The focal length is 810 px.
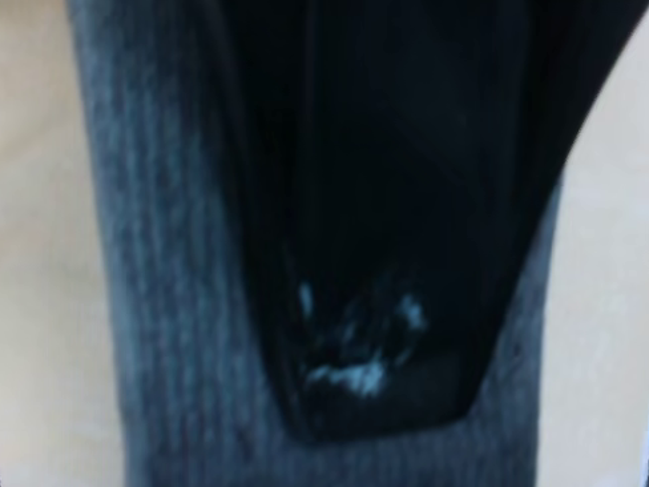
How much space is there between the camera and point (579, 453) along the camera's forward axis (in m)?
0.34

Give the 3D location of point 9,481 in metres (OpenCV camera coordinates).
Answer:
(-0.139, 0.105, 0.356)

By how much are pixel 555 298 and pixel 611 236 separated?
0.109ft

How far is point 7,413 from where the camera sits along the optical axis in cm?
35.3

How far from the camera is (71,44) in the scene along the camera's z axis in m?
0.33

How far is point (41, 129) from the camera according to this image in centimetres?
33.9

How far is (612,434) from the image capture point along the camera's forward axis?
34.2cm

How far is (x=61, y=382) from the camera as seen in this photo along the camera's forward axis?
350mm

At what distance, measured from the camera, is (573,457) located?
344 mm

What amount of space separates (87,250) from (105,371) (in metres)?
0.05

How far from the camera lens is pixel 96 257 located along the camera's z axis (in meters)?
0.34

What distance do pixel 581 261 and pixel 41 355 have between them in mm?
231

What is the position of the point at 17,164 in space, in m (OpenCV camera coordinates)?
(-0.129, -0.033, 0.341)

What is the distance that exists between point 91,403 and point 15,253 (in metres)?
0.07

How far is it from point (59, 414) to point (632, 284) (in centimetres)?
24.8

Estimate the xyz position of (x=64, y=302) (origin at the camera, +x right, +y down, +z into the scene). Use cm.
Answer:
(-11.2, 2.5, 34.6)

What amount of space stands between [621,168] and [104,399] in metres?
0.24

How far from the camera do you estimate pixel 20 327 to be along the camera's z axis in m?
0.35
